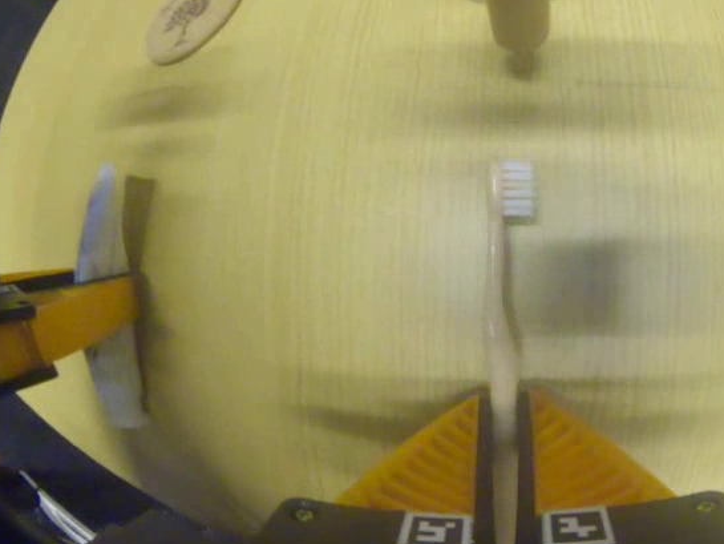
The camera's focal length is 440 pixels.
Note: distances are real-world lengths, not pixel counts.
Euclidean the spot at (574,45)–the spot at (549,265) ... 4 inches
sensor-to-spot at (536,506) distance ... 3 inches
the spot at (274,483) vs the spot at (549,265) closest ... the spot at (549,265)
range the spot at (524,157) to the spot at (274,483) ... 9 inches
